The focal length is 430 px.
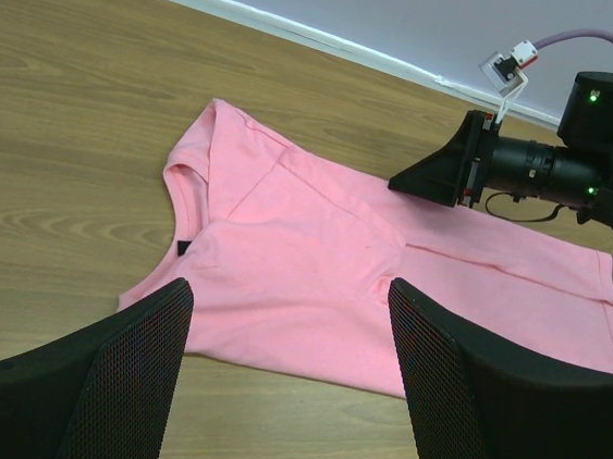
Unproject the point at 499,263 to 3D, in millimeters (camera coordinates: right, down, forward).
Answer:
(240, 43, 527)

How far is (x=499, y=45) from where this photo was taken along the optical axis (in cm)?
64.2

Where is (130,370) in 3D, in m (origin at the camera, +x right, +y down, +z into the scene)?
(-0.041, 0.033, 0.098)

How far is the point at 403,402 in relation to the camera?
396 mm

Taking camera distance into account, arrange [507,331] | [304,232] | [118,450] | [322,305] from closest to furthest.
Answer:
[118,450] < [322,305] < [304,232] < [507,331]

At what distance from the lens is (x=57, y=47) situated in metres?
0.41

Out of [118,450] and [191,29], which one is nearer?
[118,450]

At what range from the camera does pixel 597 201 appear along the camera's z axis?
0.38 meters

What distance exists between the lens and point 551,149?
16.48 inches

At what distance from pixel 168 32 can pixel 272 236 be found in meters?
0.27

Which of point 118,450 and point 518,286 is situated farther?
point 518,286

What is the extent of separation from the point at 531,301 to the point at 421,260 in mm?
168

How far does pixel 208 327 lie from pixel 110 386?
0.27m

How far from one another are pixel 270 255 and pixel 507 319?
29.6 centimetres

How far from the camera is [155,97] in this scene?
1.427 ft

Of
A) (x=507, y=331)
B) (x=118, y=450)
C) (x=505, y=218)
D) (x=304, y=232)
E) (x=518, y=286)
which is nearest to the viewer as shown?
(x=118, y=450)

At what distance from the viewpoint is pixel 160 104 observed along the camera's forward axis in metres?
0.43

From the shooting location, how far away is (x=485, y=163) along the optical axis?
0.43 m

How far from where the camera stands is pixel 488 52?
0.65 m

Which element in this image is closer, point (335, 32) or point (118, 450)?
point (118, 450)

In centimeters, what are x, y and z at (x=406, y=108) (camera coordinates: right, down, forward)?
(14.1, -17.0, 59.9)

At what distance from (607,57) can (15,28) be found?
80.5 centimetres
